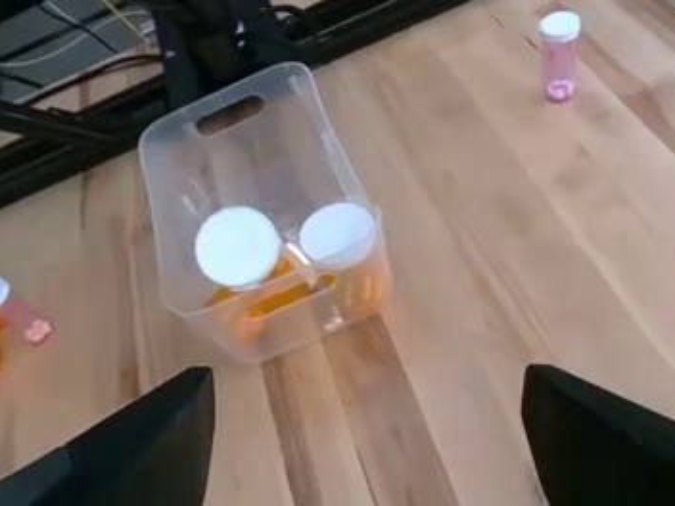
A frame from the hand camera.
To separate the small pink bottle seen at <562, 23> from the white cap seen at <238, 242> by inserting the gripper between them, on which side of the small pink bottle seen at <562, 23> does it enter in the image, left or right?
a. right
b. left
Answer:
b
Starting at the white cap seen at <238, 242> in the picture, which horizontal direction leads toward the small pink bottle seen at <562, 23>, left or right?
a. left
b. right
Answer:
b
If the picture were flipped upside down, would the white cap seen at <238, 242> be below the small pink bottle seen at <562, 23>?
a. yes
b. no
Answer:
b
